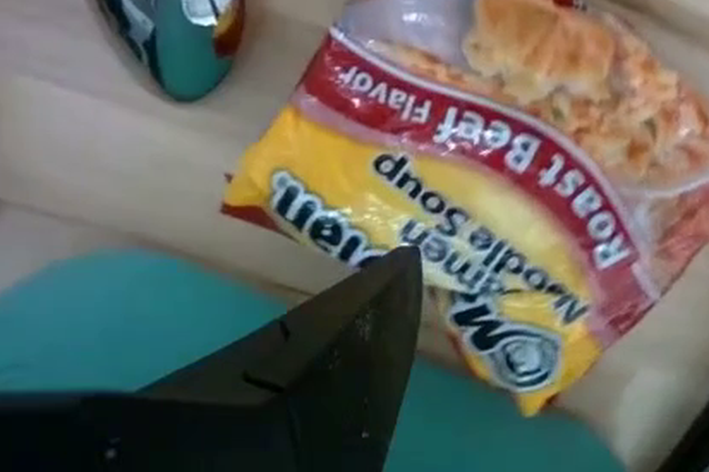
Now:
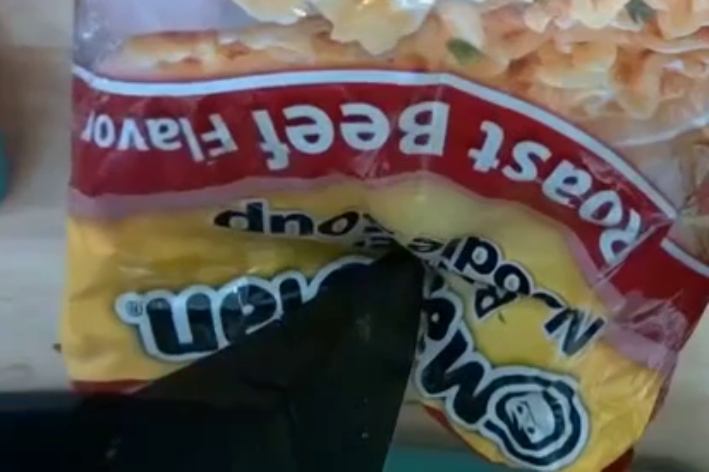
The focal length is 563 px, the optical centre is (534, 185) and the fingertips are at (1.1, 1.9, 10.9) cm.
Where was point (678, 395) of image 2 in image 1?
[600, 368]
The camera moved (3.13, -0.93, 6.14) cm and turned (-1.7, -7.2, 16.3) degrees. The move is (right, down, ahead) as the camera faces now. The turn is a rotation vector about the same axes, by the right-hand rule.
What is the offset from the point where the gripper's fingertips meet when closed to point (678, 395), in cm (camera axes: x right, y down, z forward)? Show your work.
In image 1: (600, 368)
Lens distortion: small
Without the rotation = (600, 368) rotated by (1.7, 7.2, -16.3) degrees = (719, 318)
Shift in y = 318 − 395 = -77 px
Pixels from centre = 318 − 185 = 133 px
Depth = (focal length × move down − pixels from centre × move ahead) ÷ shift = (563 × (-0.93) − 133 × 6.14) ÷ (-77) = (-523.59 − 816.62) ÷ (-77) = -1340.21 ÷ (-77) = 17.4 cm
Right of the camera = (x − centre x) × depth ÷ focal length = (678 − 534) × 17.4 ÷ 563 = 4.5 cm
Down from the camera = (y − centre y) × depth ÷ focal length = (395 − 185) × 17.4 ÷ 563 = 6.5 cm
Offset = (right, down, depth) − fingertips = (4.5, 6.5, 17.4) − (1.1, 1.9, 10.9) = (3.4, 4.6, 6.5) cm
If I closed now, would that point be between the fingertips? no
